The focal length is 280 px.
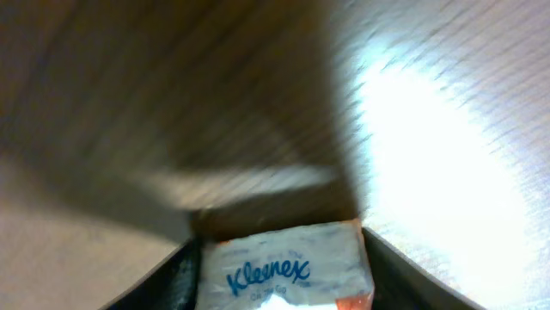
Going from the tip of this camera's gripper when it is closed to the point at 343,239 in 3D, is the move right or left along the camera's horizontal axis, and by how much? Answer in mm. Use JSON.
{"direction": "right", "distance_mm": 20}

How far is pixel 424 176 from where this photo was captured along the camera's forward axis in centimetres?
8.3

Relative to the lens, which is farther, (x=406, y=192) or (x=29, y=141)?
(x=406, y=192)

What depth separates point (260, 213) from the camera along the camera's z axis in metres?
0.09

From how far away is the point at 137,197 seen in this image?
0.269 ft

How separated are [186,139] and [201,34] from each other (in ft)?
0.09

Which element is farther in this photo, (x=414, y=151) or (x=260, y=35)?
(x=414, y=151)

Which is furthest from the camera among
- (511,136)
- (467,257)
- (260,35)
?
(467,257)

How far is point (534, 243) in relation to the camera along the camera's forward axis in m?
0.11

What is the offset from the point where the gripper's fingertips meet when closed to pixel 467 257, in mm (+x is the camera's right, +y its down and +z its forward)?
(84, 10, 24)

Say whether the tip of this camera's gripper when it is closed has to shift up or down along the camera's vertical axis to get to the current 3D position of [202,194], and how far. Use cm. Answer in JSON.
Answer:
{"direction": "up", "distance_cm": 2.3}

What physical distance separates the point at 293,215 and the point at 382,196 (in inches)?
1.14

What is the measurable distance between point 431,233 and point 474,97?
5.8cm

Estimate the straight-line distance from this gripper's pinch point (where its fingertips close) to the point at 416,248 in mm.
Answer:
59

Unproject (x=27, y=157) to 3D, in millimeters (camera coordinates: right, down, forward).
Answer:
(-62, 1, 70)

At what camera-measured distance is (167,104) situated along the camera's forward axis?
0.06 m

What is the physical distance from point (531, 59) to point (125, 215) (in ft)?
0.37

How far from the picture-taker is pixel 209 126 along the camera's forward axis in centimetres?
6.7

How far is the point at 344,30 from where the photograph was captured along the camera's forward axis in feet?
0.18

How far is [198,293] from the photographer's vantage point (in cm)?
8.0

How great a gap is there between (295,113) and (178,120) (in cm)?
2.8

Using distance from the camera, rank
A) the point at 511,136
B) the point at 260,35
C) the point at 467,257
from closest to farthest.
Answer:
1. the point at 260,35
2. the point at 511,136
3. the point at 467,257

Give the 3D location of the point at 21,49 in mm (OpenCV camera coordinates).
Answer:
(-48, -20, 53)

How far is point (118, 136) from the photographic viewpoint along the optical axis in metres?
0.07

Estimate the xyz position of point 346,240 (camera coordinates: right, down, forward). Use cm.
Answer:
(2.0, 2.4, 7.7)

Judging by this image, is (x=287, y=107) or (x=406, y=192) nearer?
(x=287, y=107)

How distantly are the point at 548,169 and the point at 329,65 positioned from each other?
81mm
